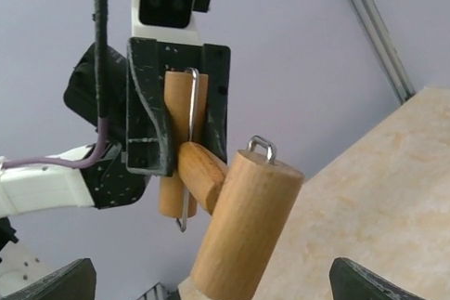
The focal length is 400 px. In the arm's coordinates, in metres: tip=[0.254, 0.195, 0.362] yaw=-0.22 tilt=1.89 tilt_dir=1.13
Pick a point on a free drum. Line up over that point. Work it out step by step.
Free drum: at (248, 227)
Spot straight below the gripper: below the picture
Error right in the picture: about 0.015 m
Error up in the picture: about 0.018 m
Picture right, in the arm's axes = (cos(yaw), sin(yaw)) = (cos(-0.22), sin(-0.22)) = (0.976, -0.218)
Picture up, in the arm's axes = (-sin(yaw), cos(yaw)) = (0.218, 0.976)
Move = error right * picture right + error up * picture up = 0.015 * (0.976, -0.218) + 0.018 * (0.218, 0.976) = (0.019, 0.014) m
Goal = tip + move = (0.254, 0.195) + (0.019, 0.014) = (0.273, 0.209) m
Distance to move = sqrt(0.019^2 + 0.014^2) = 0.024 m
Already lined up (within 0.02 m)? 0.024 >= 0.02, so no
